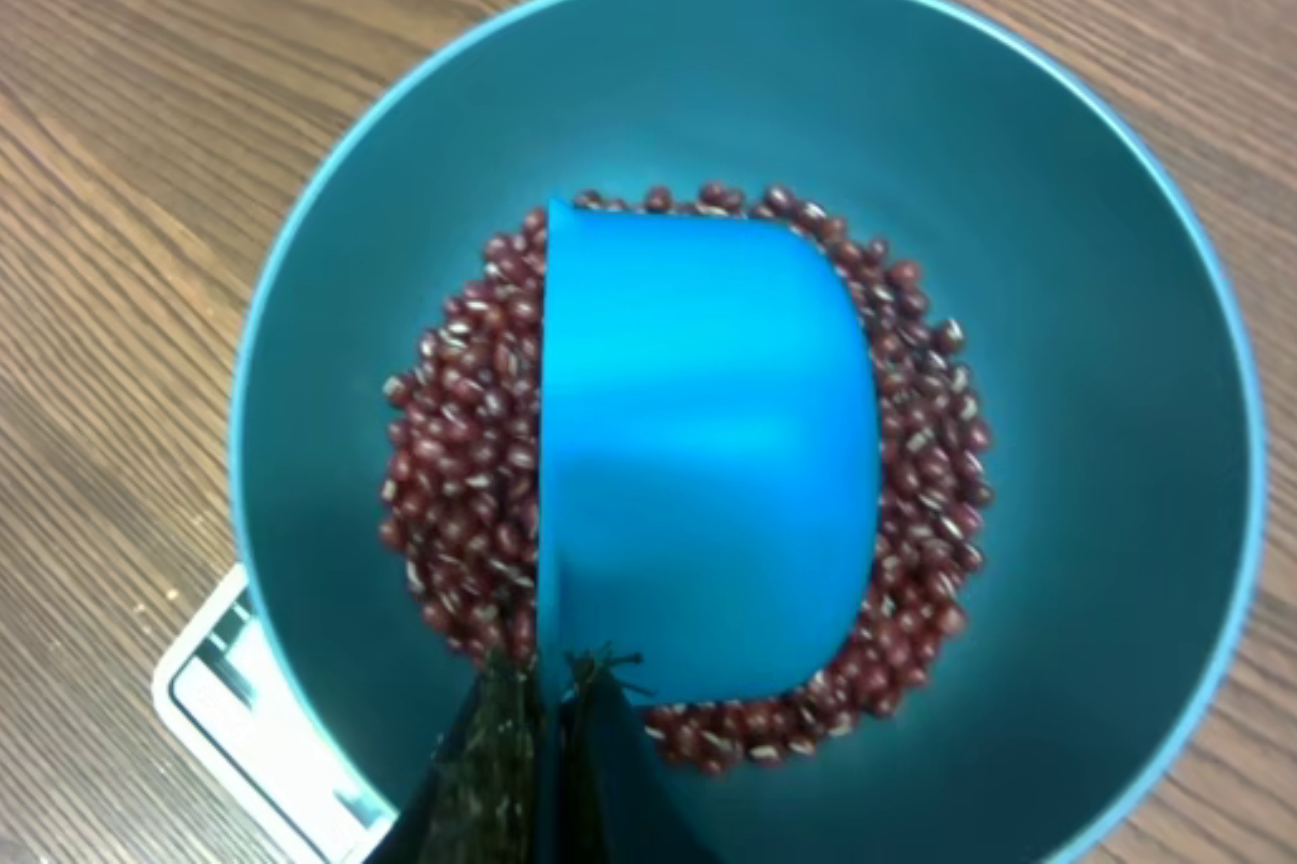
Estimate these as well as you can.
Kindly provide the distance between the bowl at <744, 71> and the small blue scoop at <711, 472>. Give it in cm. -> 10.2 cm.
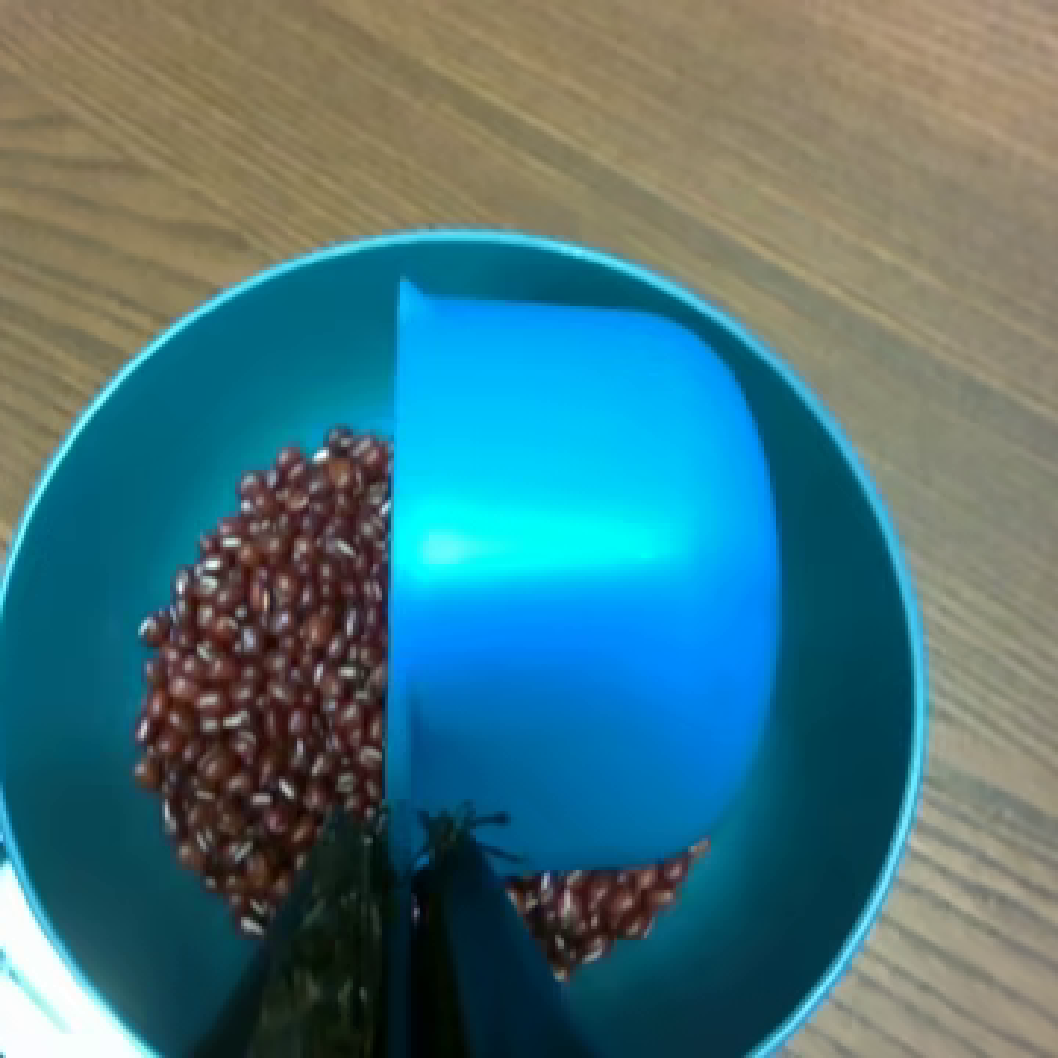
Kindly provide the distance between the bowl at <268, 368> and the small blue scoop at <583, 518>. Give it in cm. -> 12.1 cm.
